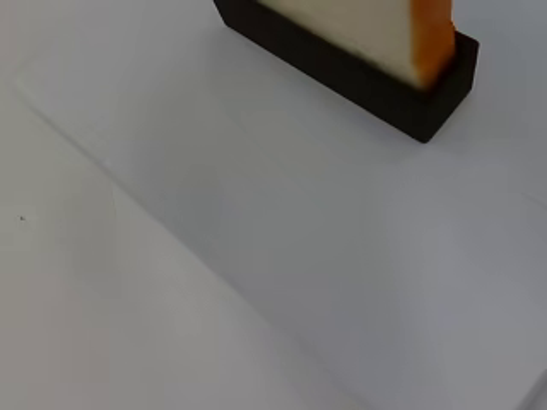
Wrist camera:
which nearer the spot at pixel (188,210) or the spot at pixel (48,70) ... The spot at pixel (188,210)
estimated 3D distance, the spot at pixel (465,50) to the spot at pixel (207,188) ... 120mm
the spot at pixel (48,70) ↔ the spot at pixel (67,94) distance ... 22mm
measured distance the spot at pixel (188,210) to the spot at pixel (493,216) ... 127mm
camera range to the spot at pixel (493,216) ... 200mm
extra depth of the spot at pixel (67,94) over the spot at pixel (207,188) ... 38mm
the spot at pixel (465,50) depth from viewpoint ... 194mm
the spot at pixel (192,291) depth value ... 220mm
